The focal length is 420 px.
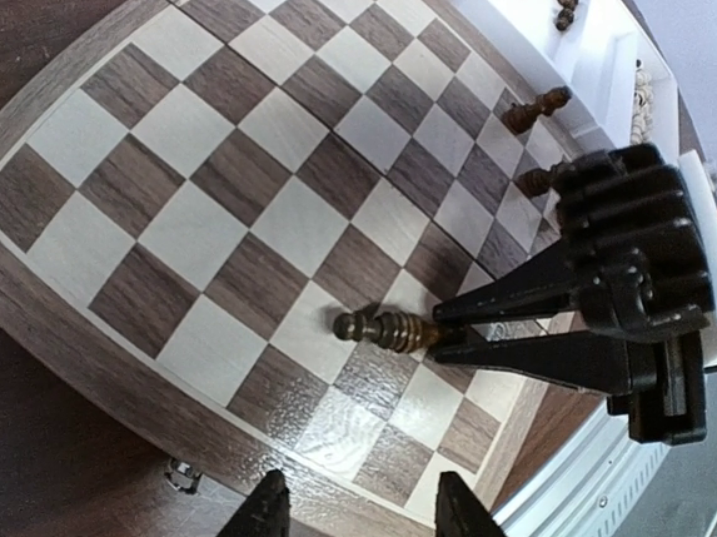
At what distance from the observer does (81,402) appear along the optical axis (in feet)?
0.451

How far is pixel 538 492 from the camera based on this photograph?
0.236 metres

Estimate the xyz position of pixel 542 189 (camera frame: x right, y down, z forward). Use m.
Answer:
(0.108, -0.046, 0.228)

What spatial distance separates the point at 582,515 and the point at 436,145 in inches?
11.26

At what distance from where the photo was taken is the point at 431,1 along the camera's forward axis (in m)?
0.223

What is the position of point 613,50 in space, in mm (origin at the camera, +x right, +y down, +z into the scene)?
(299, -256, 388)

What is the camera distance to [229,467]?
13.8 centimetres

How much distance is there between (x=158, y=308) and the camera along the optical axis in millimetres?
137

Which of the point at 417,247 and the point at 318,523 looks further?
the point at 417,247

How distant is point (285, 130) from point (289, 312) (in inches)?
2.94

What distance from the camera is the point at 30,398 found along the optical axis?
0.128 metres

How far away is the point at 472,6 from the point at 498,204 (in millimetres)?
138

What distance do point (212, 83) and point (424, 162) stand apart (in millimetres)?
104

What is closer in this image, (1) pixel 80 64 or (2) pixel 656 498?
(1) pixel 80 64

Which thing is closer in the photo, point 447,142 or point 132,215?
point 132,215

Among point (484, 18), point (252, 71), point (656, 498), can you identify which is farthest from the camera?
point (656, 498)

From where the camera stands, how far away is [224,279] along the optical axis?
14.9 cm

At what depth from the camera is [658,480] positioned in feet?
1.023

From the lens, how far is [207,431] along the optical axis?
5.41 inches

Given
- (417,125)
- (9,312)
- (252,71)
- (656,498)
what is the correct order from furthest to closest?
(656,498), (417,125), (252,71), (9,312)

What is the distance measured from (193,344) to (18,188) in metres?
0.089

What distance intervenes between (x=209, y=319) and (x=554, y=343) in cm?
12.3

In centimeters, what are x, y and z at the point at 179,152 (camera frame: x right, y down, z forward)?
(-6.8, -4.4, 14.7)
